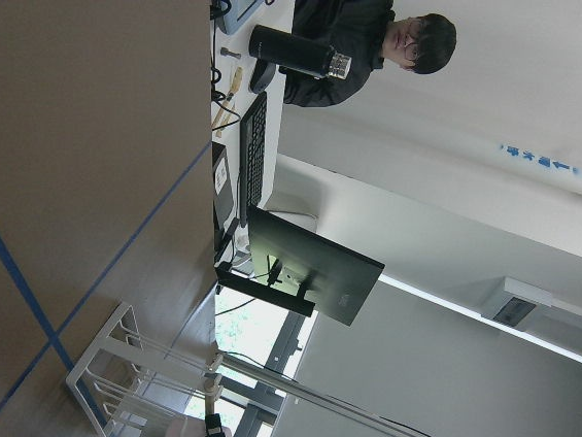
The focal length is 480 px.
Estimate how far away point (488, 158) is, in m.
2.381
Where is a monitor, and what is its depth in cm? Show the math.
Location: (299, 263)
Edges: (250, 242), (367, 295)
Size in the image = sqrt((367 - 250)^2 + (295 - 242)^2) = 128 px
Real size: about 30.9 cm
Distance from the camera = focal length * real size / size in the image = 480 * 30.9 / 128 = 115.9 cm
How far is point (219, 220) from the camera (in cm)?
111.1
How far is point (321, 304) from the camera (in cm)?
134.3
